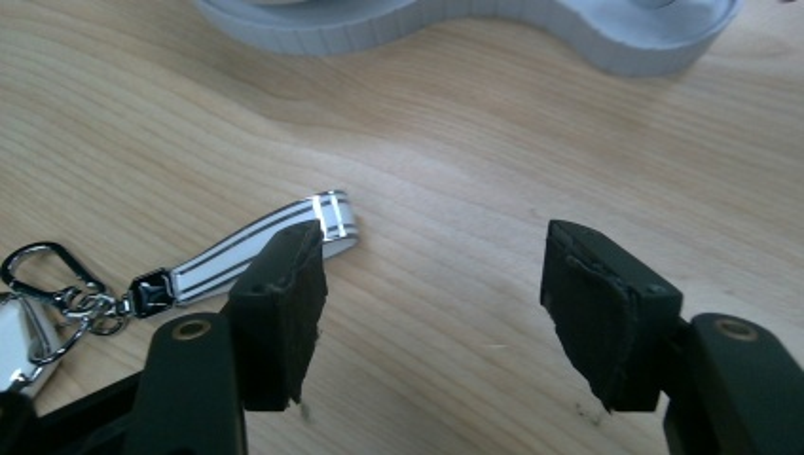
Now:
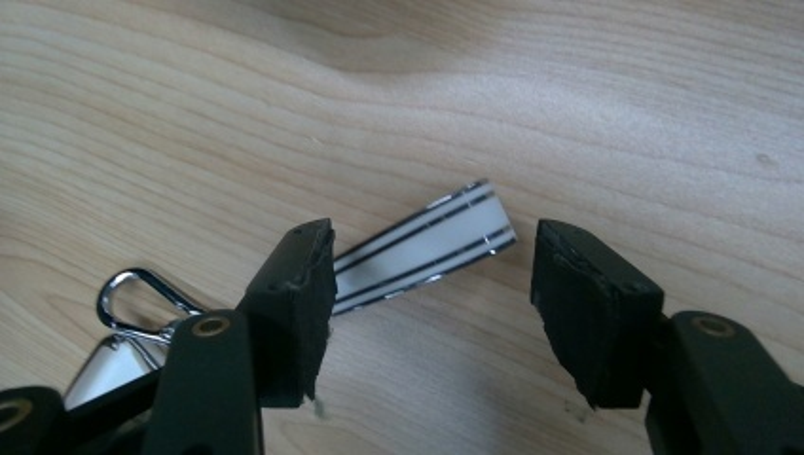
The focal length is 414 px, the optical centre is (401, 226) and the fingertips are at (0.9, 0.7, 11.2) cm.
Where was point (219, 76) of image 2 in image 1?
[175, 108]
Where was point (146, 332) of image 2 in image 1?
[40, 293]
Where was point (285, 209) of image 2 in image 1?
[198, 209]
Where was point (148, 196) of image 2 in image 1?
[86, 186]
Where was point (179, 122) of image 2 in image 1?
[133, 135]
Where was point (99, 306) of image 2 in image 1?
[5, 267]
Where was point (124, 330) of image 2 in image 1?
[19, 289]
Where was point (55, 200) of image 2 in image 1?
[0, 179]
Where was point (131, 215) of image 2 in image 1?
[65, 200]
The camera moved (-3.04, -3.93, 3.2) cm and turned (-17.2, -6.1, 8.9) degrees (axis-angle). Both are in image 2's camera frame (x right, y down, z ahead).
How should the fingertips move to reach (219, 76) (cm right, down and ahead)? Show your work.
In image 1: (175, 108)
Lens distortion: small
Corrected for the turn = (175, 108) rotated by (17.2, 6.1, -8.9) degrees = (179, 7)
Shift in y = 7 - 76 = -69 px
Pixels from centre = 7 - 226 = -219 px
Depth = (focal length · move down - pixels from centre · move ahead) / shift = (414 · (-3.93) - (-219) · 3.2) / (-69) = (-1627.02 - (-700.8)) / (-69) = -926.22 / (-69) = 13.4 cm
Right of the camera = (x - centre x) · depth / focal length = (219 - 401) · 13.4 / 414 = -5.9 cm
Down from the camera = (y - centre y) · depth / focal length = (76 - 226) · 13.4 / 414 = -4.9 cm
From the fingertips = (right, down, depth) - fingertips = (-5.9, -4.9, 13.4) - (0.9, 0.7, 11.2) = (-6.8, -5.6, 2.2) cm
Between the fingers? no
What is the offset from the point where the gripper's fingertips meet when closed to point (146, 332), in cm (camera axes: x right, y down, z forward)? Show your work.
In image 1: (40, 293)
Lens distortion: small
Corrected for the turn = (40, 293) rotated by (17.2, 6.1, -8.9) degrees = (121, 215)
Shift in y = 215 - 332 = -117 px
Pixels from centre = 215 - 226 = -11 px
Depth = (focal length · move down - pixels from centre · move ahead) / shift = (414 · (-3.93) - (-11) · 3.2) / (-117) = (-1627.02 - (-35.2)) / (-117) = -1591.82 / (-117) = 13.6 cm
Right of the camera = (x - centre x) · depth / focal length = (146 - 401) · 13.6 / 414 = -8.4 cm
Down from the camera = (y - centre y) · depth / focal length = (332 - 226) · 13.6 / 414 = 3.5 cm
From the fingertips = (right, down, depth) - fingertips = (-8.4, 3.5, 13.6) - (0.9, 0.7, 11.2) = (-9.3, 2.8, 2.4) cm
Between the fingers? no
